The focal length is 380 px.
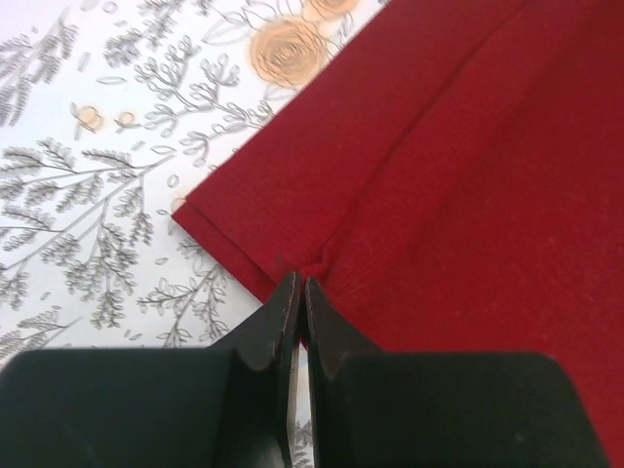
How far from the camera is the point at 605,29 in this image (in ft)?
0.64

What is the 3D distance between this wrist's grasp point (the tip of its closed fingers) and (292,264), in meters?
0.03

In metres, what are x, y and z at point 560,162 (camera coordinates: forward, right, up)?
(0.185, 0.125, 0.037)

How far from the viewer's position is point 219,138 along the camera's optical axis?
192mm

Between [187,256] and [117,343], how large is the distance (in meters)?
0.05

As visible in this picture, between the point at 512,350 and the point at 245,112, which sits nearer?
the point at 512,350

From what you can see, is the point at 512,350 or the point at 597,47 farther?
the point at 597,47

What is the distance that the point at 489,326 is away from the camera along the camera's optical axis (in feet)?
0.56

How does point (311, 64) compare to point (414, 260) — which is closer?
point (414, 260)

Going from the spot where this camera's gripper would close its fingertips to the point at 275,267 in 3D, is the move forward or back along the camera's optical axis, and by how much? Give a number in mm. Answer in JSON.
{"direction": "forward", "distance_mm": 25}

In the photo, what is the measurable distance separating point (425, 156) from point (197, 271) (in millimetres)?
121

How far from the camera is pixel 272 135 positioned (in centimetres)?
18.8

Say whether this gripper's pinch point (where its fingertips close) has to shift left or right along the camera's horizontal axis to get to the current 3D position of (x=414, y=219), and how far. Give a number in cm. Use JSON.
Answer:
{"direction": "right", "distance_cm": 5.2}

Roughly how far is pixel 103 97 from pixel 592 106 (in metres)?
0.25

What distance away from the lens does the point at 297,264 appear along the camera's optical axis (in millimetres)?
174

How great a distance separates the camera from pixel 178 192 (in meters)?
0.19

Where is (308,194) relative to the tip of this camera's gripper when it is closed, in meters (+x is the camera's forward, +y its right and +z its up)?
(0.032, 0.003, 0.038)

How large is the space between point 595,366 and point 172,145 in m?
0.23

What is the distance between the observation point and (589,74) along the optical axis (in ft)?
0.63

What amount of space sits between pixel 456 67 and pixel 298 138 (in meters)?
0.09

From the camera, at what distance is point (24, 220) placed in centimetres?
18.7

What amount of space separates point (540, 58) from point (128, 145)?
0.21 meters

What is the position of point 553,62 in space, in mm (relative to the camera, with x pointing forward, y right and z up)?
(191, 126, 88)

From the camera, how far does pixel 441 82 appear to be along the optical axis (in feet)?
0.62

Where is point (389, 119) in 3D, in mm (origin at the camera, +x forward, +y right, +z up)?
(187, 42, 58)
